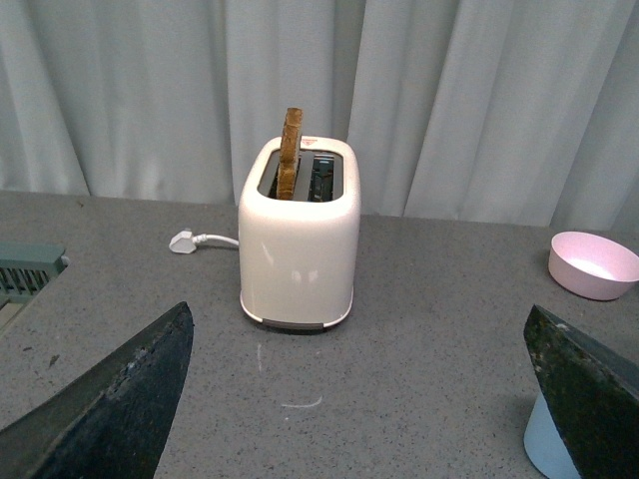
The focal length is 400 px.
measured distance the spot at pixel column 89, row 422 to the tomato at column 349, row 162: tomato not visible
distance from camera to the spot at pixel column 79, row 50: 58.9 cm
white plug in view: true
